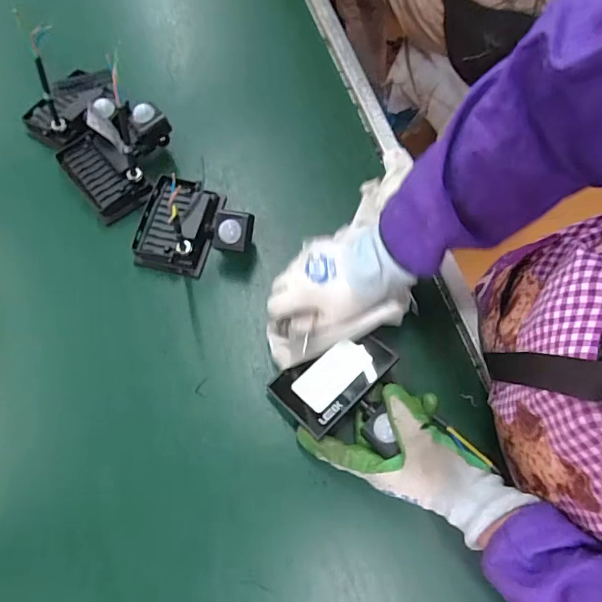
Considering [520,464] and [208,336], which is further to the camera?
[208,336]

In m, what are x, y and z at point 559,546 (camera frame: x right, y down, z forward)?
(0.166, 0.158, 0.304)

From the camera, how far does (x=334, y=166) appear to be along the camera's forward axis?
0.600 metres

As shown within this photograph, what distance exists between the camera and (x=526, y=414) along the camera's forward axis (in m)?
0.339

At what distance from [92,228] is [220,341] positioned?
0.213 meters

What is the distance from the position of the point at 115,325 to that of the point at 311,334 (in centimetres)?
24.1

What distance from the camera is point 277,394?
45.2cm

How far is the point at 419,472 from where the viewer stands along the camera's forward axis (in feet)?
1.200

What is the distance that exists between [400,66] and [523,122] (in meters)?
0.912

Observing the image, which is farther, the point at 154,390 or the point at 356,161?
the point at 356,161

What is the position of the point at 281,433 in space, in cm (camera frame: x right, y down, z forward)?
(-1.9, 13.1, 47.0)

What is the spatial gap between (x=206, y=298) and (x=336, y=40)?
0.421 metres

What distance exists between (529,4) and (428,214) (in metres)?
0.728

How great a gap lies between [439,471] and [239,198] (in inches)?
14.50

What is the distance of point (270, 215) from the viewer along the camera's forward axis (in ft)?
1.821

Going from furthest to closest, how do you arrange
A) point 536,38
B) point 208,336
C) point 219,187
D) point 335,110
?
1. point 335,110
2. point 219,187
3. point 208,336
4. point 536,38

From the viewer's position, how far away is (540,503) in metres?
0.343

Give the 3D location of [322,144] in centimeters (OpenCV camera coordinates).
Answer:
(2.9, -20.6, 62.1)

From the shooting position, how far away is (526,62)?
29.9cm

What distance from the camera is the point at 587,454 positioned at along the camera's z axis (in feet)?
0.937

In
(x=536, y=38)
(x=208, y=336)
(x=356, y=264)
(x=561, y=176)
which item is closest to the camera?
(x=536, y=38)

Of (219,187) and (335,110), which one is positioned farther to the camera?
(335,110)

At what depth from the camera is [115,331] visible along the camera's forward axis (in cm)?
54.4
